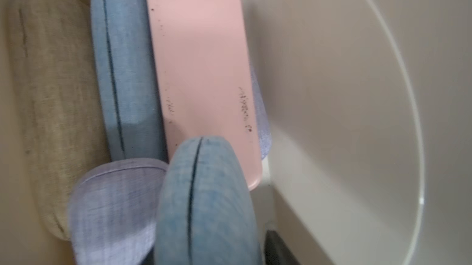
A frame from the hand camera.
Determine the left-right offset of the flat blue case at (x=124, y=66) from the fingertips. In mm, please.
Left 65 millimeters.

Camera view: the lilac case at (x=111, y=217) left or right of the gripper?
Left.

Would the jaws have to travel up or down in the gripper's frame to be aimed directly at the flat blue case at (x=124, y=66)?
Up.

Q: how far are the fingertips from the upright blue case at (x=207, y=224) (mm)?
38 millimeters.

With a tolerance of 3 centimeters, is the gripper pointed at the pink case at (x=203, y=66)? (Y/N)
N.

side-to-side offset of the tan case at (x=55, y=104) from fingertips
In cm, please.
Left 10.1 centimeters.

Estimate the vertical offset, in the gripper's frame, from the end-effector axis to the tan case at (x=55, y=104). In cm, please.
Up 4.2 centimeters.

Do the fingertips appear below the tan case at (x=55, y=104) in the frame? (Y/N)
Y.

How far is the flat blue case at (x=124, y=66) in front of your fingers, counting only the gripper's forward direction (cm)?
7.3 centimeters.

